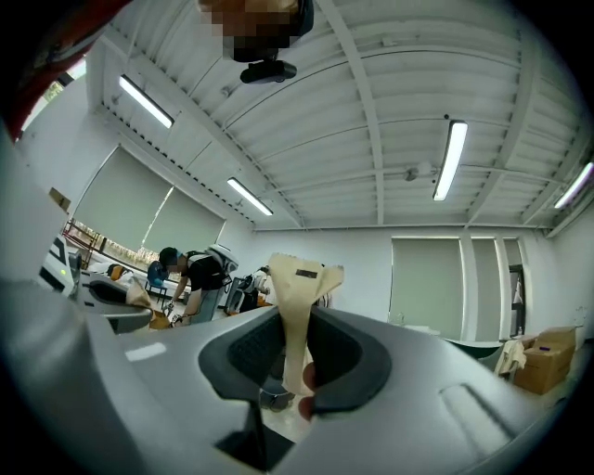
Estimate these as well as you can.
Checking: how far is the point at x=268, y=195 from my camera right now? Answer in a sentence.
Along the camera's viewing axis, the point at x=268, y=195 is 264 cm out.
what is distance of the point at x=200, y=240 to the camera
Answer in a sentence.
The depth of the point at x=200, y=240 is 336 cm.
Which is the far one, the point at x=361, y=239 or the point at x=254, y=235? Answer in a sentence.
In this photo, of the point at x=361, y=239 and the point at x=254, y=235, the more distant one is the point at x=254, y=235.
Compute the norm of the vector from the point at x=268, y=195 to the point at x=180, y=167. Answer in a sentence.
The point at x=268, y=195 and the point at x=180, y=167 are 227 cm apart.
Estimate the camera's range to the point at x=200, y=168. Answer in a sentence.
The range from the camera to the point at x=200, y=168 is 244 cm.
Please tell me the depth of the point at x=180, y=167 as seen from the camera. Answer in a sentence.
From where the picture was taken, the point at x=180, y=167 is about 247 cm away.
Checking: how far is the point at x=406, y=269 from my camera right now? Answer in a sentence.
Judging by eye, the point at x=406, y=269 is 227 cm from the camera.
